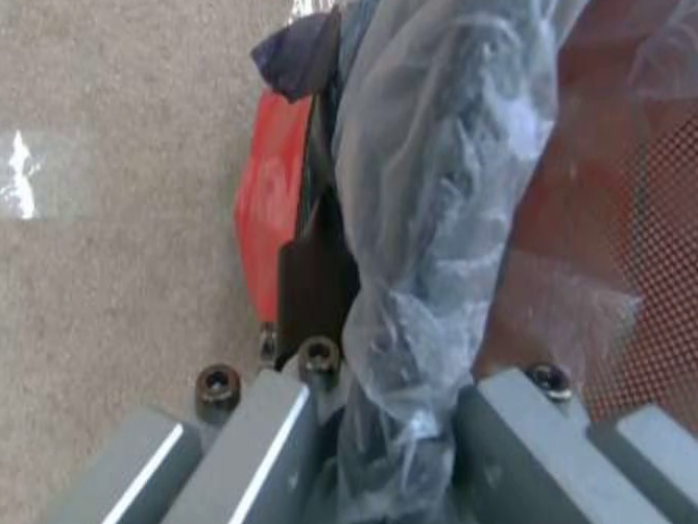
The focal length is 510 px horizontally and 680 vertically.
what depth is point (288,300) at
Approximately 12.3 cm.
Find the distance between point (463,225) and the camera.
Approximately 8.5 cm.
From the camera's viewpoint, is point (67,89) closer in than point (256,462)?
No.
